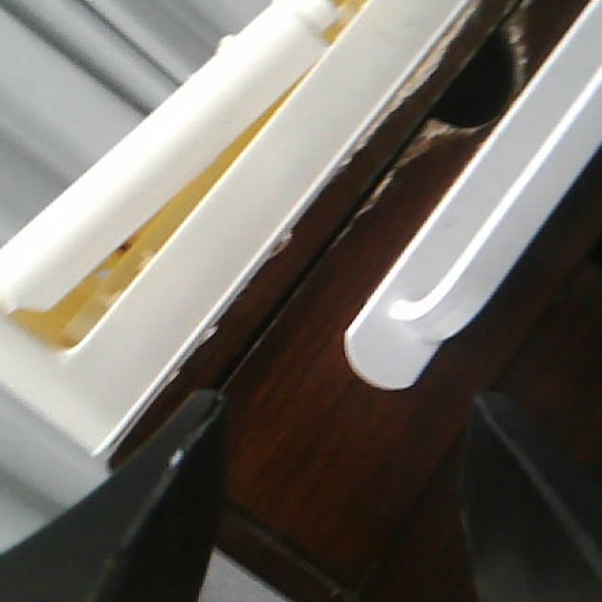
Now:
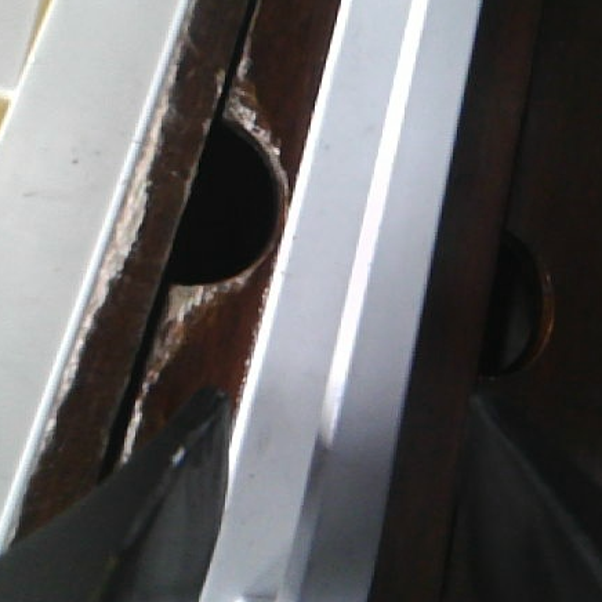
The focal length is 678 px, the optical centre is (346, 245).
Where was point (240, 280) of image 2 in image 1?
[471, 131]
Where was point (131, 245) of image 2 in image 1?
[423, 82]
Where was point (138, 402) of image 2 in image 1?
[392, 172]
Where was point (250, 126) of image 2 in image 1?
[515, 40]
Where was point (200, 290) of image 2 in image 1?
[447, 126]
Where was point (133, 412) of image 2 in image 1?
[386, 176]
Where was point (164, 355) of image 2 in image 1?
[413, 153]
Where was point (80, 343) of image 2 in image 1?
[376, 125]
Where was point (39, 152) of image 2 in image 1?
[391, 11]
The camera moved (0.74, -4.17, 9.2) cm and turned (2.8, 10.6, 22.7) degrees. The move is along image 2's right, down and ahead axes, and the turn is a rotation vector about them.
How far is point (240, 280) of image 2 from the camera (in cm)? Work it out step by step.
Same point in image 1: (471, 131)
Lens distortion: small
Corrected for the turn = (471, 131) rotated by (-2.8, -10.6, -22.7) degrees = (301, 151)
Parallax in y = 151 − 280 = -129 px
Pixels from centre = 151 − 245 = -94 px
Depth = (focal length × move down − pixels from centre × move ahead) / parallax = (678 × (-4.17) − (-94) × 9.2) / (-129) = (-2827.26 − (-864.8)) / (-129) = -1962.46 / (-129) = 15.2 cm
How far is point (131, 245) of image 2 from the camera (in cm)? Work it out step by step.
Same point in image 1: (423, 82)
Lens distortion: small
Corrected for the turn = (423, 82) rotated by (-2.8, -10.6, -22.7) degrees = (238, 123)
Parallax in y = 123 − 245 = -122 px
Pixels from centre = 123 − 245 = -122 px
Depth = (focal length × move down − pixels from centre × move ahead) / parallax = (678 × (-4.17) − (-122) × 9.2) / (-122) = (-2827.26 − (-1122.4)) / (-122) = -1704.86 / (-122) = 14.0 cm
